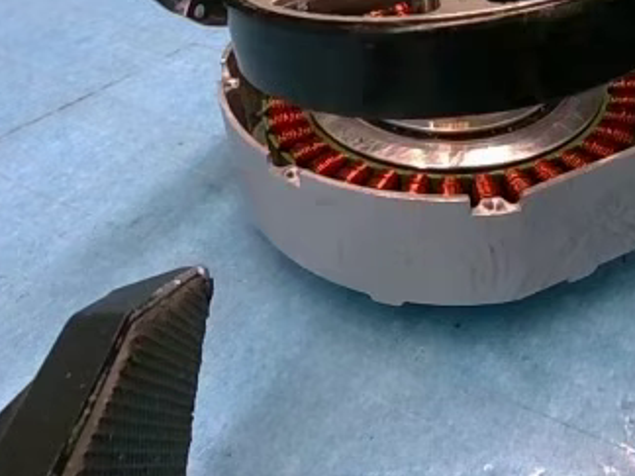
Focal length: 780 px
From this vantage point, how far off is the housing located at (467, 218)?
=> Around 4.5in
Depth reading at pixel (108, 142)?
=> Around 7.6in
Depth to pixel (559, 426), please.
=> Around 4.8in
From where this photo was taken, how far away is pixel (61, 367)?
=> Around 3.1in
What's the distance from my viewpoint to pixel (628, 212)?
=> Around 4.9in
